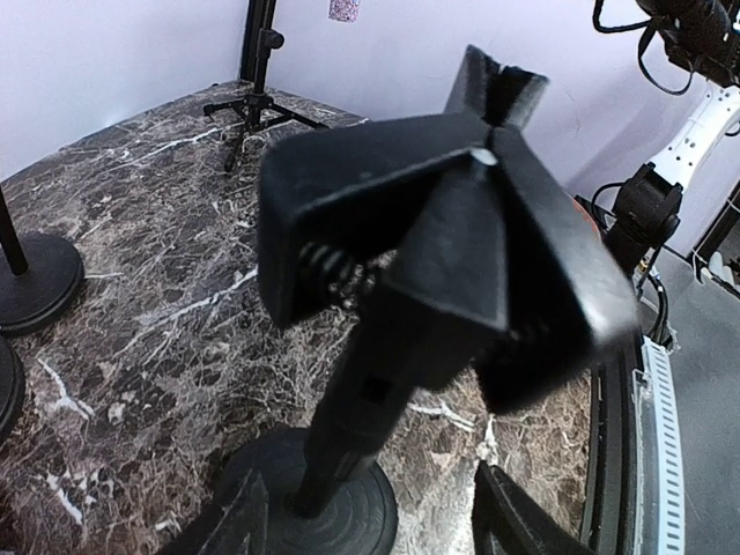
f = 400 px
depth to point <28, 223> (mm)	312
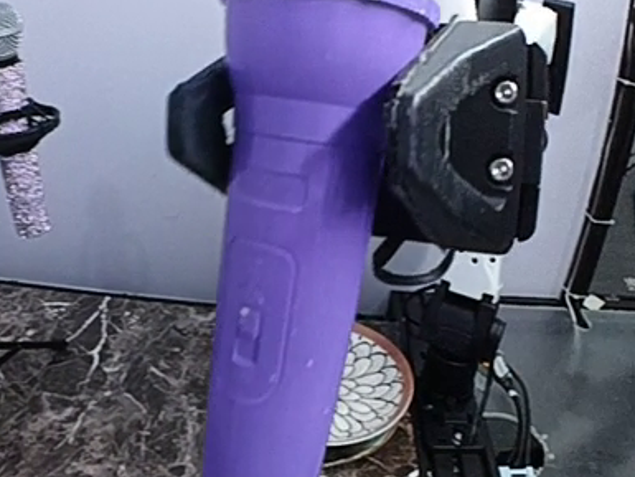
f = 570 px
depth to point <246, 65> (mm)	112
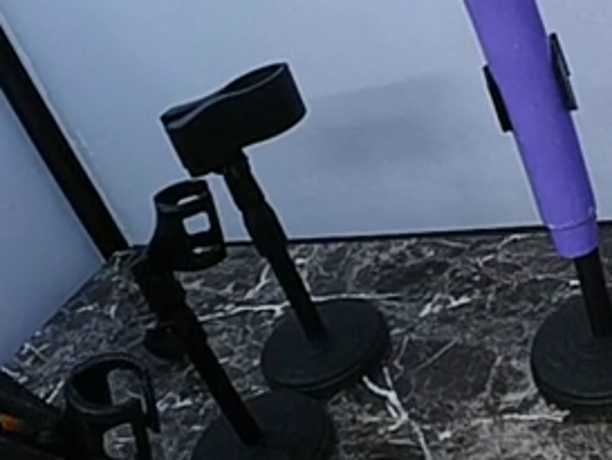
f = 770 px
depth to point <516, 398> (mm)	505
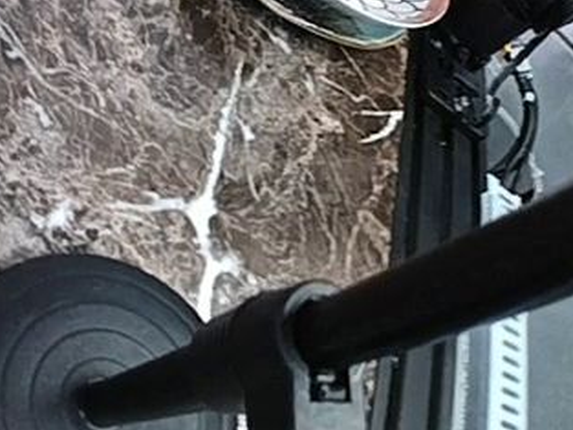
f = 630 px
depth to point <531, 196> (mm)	478
